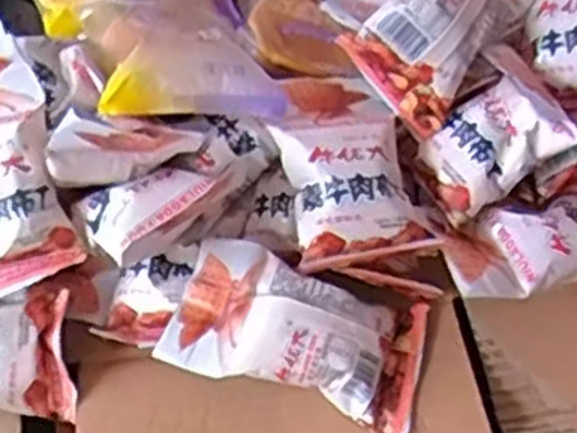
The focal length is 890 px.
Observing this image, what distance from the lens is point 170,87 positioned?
1.562 feet

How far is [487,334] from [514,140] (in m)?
0.111

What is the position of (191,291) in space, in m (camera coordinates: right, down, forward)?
(-0.054, 0.042, 0.501)

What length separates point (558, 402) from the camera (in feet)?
1.584

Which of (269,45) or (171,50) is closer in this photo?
(171,50)

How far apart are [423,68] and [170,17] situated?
0.153 metres

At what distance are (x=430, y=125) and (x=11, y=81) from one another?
0.772ft

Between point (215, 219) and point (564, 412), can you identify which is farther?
point (215, 219)

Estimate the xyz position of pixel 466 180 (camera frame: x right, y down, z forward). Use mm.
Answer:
(100, -20, 494)

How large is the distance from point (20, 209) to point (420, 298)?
0.227m

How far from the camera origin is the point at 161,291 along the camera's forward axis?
50.6 centimetres

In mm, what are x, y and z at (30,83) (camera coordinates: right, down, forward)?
(-141, -73, 497)

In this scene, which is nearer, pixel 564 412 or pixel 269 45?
pixel 564 412

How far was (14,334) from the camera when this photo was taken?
0.497 metres

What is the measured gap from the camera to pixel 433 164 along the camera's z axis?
0.507 m

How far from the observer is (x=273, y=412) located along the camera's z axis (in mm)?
488

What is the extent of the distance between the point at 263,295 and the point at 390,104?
0.442 feet

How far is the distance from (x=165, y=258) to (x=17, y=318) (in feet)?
0.283

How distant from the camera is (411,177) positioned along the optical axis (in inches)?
20.65

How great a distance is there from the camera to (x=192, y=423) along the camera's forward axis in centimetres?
49.1

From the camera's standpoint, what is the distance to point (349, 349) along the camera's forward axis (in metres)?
0.469
